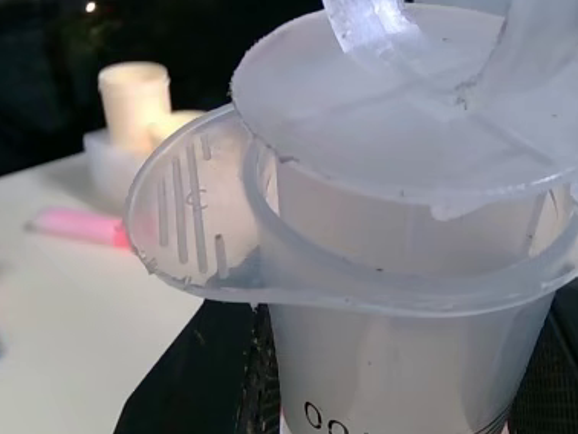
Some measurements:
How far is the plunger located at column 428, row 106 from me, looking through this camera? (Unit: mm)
Approximately 65 millimeters.
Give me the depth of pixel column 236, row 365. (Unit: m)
Roughly 0.067 meters from the viewpoint.
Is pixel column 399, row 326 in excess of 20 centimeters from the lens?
no
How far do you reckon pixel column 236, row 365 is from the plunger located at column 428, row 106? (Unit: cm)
roughly 3.6 centimeters
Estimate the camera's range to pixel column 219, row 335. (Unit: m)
Its depth is about 0.071 meters.
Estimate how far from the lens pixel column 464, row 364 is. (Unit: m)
Close to 0.067 meters.
